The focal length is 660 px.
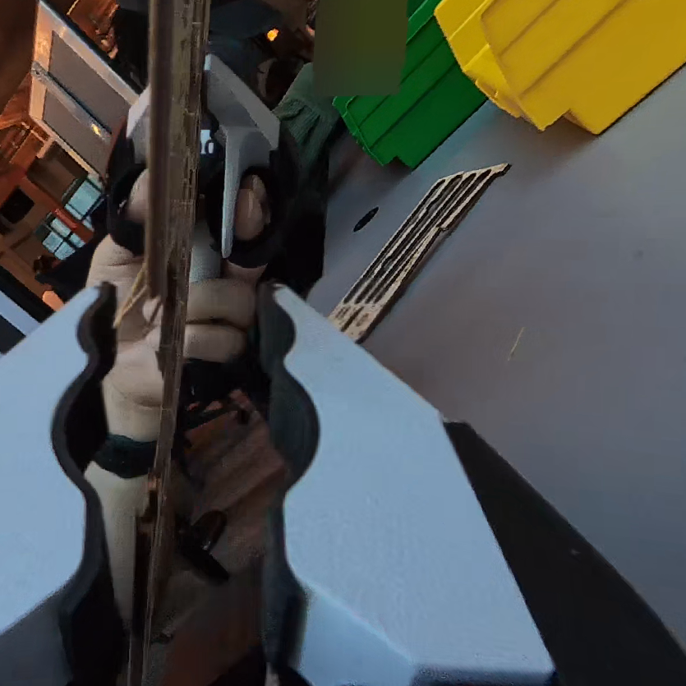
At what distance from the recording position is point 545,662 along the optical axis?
0.230 ft

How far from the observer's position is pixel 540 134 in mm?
502

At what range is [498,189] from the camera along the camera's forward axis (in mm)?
488

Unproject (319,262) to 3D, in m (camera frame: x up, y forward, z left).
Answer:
(0.102, 0.847, 0.038)

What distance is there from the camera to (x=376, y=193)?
79.1 centimetres

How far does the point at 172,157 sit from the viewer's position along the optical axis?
106mm

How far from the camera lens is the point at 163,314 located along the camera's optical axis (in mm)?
136

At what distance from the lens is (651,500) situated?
218 mm

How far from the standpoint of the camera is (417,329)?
0.421 m

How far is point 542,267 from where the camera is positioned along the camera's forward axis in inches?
14.40
